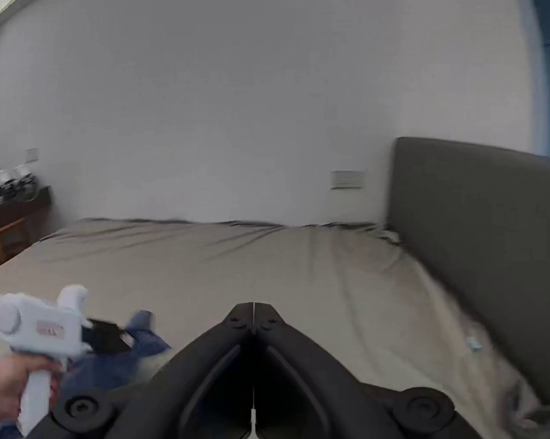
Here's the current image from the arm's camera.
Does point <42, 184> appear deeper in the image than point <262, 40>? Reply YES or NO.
YES
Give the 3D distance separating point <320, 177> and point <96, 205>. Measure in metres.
1.4
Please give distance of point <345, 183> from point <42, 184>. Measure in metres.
2.1
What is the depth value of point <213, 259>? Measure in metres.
1.0
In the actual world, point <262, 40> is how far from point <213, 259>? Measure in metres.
1.1
